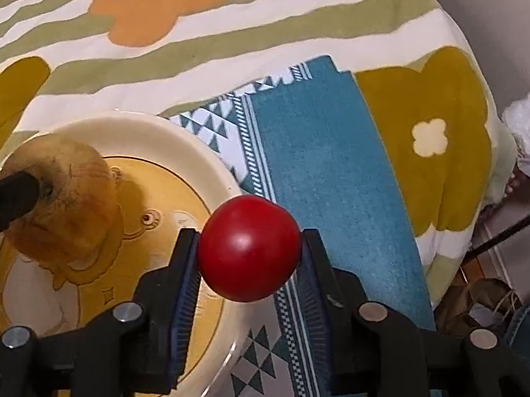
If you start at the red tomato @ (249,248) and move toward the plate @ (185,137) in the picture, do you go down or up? up
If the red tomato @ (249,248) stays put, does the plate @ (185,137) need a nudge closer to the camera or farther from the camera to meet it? closer
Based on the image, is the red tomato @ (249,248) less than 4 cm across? Yes.
